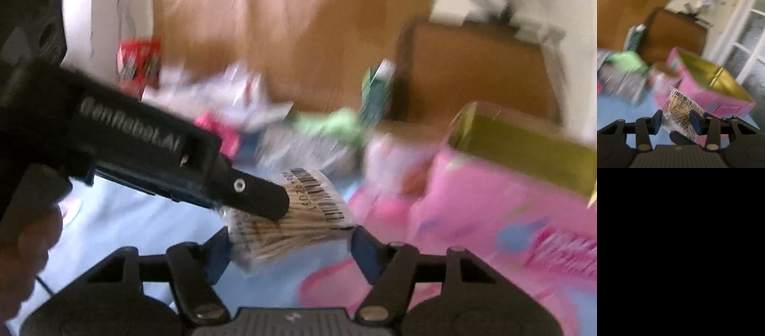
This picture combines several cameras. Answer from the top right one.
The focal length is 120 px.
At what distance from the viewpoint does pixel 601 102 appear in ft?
0.591

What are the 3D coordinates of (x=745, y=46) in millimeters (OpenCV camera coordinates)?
(374, -219, 575)

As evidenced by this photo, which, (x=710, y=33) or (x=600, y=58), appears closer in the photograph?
(x=600, y=58)

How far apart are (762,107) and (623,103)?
575 mm

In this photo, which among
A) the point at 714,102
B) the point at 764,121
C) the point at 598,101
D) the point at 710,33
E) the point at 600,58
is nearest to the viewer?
the point at 598,101

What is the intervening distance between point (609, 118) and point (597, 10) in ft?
1.351

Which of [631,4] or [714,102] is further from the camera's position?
[631,4]

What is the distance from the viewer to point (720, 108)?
1.002ft

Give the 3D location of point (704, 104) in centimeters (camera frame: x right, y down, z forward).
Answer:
(5.8, 5.2, 28.0)

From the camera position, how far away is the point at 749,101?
1.305 feet

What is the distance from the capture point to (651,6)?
14.96 inches

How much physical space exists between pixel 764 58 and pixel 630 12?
64.0cm

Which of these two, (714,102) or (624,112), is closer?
(624,112)

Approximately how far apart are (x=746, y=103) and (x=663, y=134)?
0.914ft

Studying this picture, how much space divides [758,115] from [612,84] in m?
0.607

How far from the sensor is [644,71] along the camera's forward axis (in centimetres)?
26.5

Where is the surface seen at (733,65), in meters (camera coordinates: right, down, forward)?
(0.316, -0.111, 0.642)

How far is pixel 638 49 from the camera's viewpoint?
46.2 cm

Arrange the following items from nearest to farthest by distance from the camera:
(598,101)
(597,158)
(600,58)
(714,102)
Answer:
(597,158)
(598,101)
(600,58)
(714,102)

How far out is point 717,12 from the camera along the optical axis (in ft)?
1.790

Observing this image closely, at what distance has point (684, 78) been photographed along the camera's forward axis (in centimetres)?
29.4

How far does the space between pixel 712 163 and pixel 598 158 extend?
0.059 m

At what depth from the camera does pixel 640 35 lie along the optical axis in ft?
1.283
